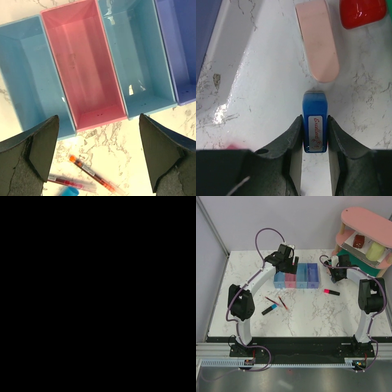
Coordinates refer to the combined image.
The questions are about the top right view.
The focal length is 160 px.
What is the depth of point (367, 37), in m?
0.15
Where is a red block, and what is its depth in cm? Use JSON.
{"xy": [363, 12], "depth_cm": 11.6}
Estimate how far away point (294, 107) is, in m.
0.16
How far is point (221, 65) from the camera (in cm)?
14.9
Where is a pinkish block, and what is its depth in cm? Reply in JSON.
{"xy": [318, 41], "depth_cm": 11.4}
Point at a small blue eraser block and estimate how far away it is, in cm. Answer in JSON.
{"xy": [315, 128], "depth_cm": 11.6}
